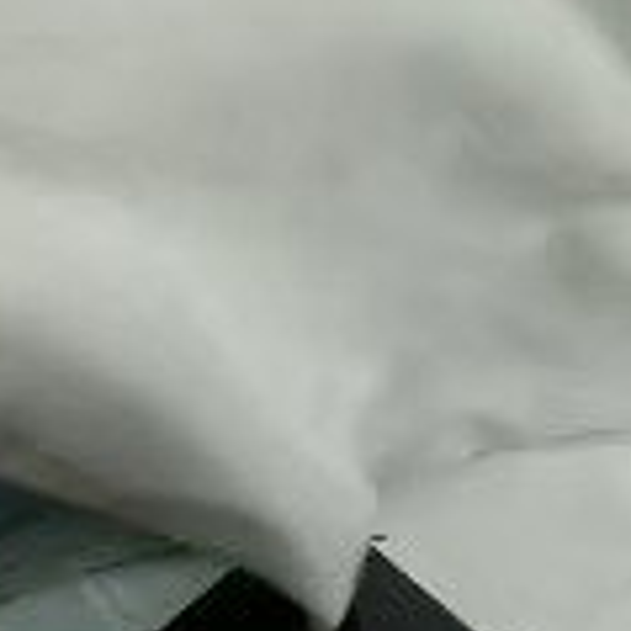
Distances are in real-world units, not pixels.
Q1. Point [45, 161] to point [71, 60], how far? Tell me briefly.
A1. Roughly 0.4 inches in a straight line.

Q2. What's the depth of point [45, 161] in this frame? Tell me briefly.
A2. 4.6 inches or so.

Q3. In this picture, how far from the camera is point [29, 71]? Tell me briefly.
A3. That's 4.4 inches.

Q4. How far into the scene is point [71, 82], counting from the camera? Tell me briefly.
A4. 4.5 inches.

